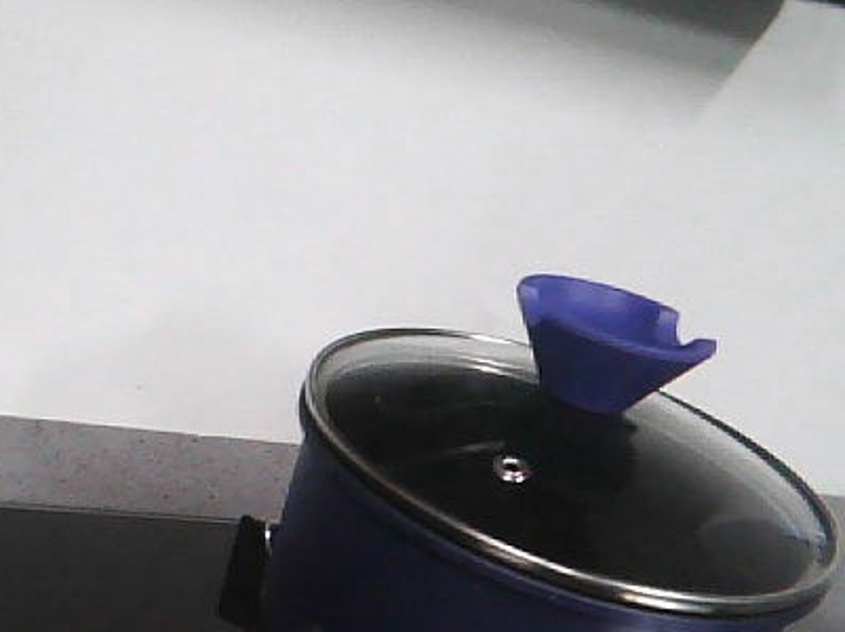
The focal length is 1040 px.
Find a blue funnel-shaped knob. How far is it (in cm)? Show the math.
Position in the image: (607, 344)
Edge pixels: (525, 326), (682, 374)
Size in the image = √((682 - 525)² + (374 - 326)²) = 164 px
Actual size ≈ 4.5 cm
Depth = focal length · actual size / size in the image = 1040 · 4.5 / 164 = 28.5 cm
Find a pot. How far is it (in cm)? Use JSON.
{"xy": [483, 630], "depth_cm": 27.3}
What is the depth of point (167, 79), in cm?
50.3
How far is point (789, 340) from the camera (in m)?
0.659
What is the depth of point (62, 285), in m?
0.542
